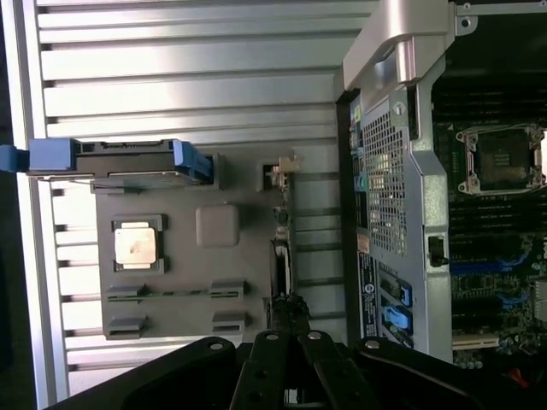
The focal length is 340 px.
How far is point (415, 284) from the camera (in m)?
0.227
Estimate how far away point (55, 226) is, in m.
0.373
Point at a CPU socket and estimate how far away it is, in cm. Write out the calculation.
Position in the image: (502, 153)
Edge pixels: (466, 161), (541, 158)
Span in the image = √((541 − 466)² + (161 − 158)²) = 75 px
Real span ≈ 8.2 cm
Depth = focal length × real span / span in the image = 340 × 8.2 / 75 = 37.2 cm
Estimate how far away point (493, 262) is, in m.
0.367
